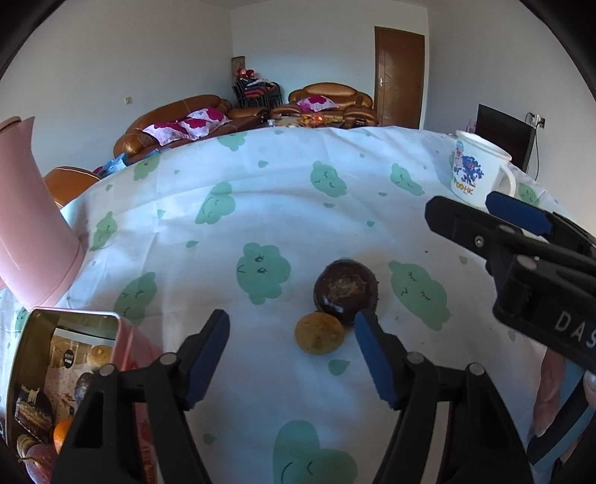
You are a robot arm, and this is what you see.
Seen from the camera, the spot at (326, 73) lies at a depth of 293 centimeters.
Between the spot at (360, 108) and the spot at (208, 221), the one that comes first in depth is the spot at (208, 221).
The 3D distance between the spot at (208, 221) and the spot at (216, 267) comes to 8 centimeters.
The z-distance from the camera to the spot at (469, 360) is 11 centimeters.
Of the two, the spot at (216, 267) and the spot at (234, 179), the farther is the spot at (234, 179).
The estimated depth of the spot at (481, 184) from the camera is 23 centimeters.
